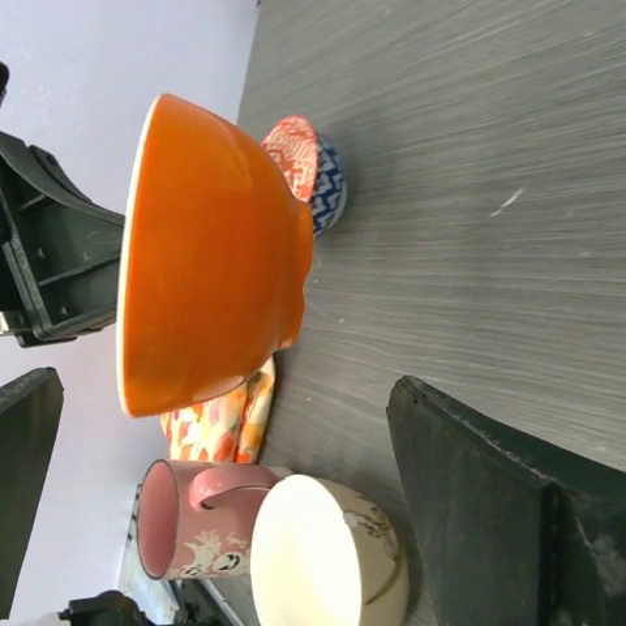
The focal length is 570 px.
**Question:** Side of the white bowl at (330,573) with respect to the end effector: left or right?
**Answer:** Right, no doubt.

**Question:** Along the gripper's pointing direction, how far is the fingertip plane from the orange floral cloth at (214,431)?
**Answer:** Still 17.9 cm.

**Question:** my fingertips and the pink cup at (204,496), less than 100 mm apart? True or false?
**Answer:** False

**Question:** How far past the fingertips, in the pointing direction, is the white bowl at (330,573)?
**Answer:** Around 3.1 cm forward.

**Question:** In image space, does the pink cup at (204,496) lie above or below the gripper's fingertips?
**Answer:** In the camera image, the pink cup at (204,496) is below the gripper's fingertips.

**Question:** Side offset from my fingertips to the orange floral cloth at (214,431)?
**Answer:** 1.4 cm to the left, roughly.

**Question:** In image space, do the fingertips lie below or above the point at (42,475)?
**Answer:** The fingertips appear above the point at (42,475) in the picture.

